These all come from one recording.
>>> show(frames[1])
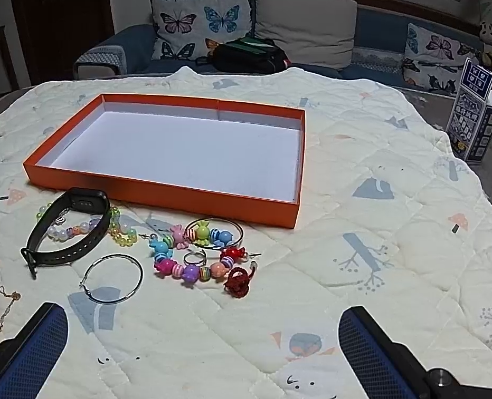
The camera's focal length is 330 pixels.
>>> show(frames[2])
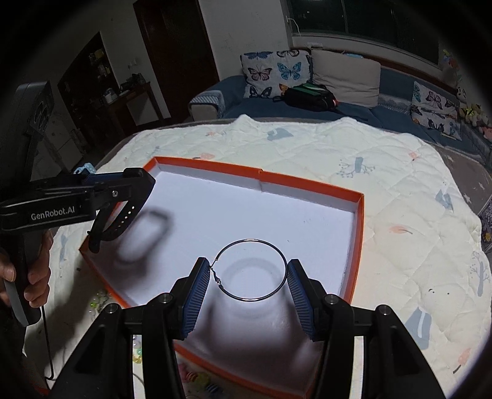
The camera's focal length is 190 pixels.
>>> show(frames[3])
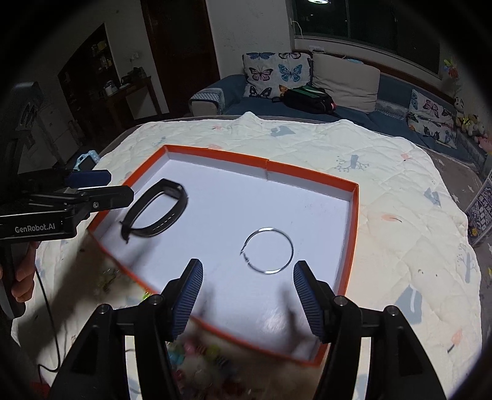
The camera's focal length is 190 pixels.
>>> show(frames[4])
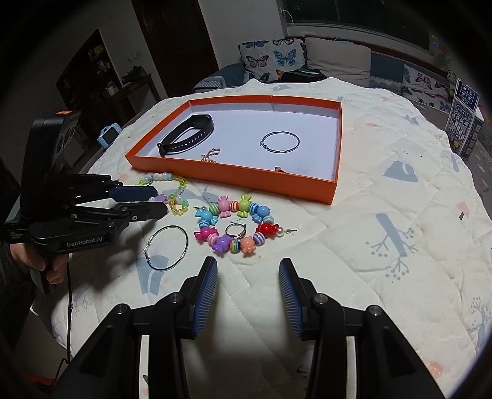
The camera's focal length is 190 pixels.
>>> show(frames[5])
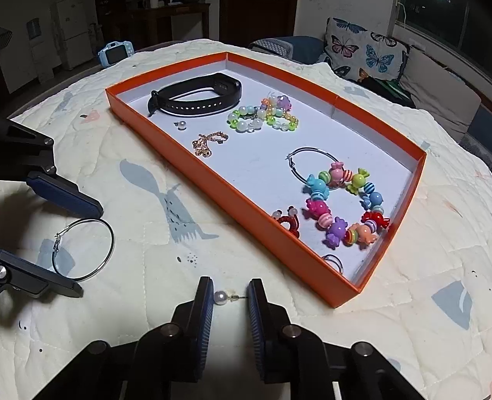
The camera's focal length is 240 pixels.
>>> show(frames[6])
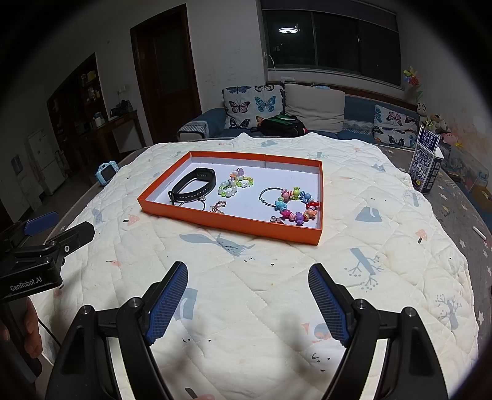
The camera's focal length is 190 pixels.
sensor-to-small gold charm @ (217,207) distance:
30 cm
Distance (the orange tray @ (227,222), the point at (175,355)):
18 cm
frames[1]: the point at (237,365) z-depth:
19 cm
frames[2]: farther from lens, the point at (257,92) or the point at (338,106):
the point at (257,92)
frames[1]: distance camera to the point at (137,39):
159 cm
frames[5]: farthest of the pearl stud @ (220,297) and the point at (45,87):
the point at (45,87)
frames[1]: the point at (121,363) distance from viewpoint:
18 cm
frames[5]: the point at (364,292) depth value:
12 cm
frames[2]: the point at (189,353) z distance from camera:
10 cm
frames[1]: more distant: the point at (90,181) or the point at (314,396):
the point at (90,181)
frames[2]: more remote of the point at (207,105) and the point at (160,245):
the point at (207,105)
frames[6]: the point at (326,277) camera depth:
9 cm
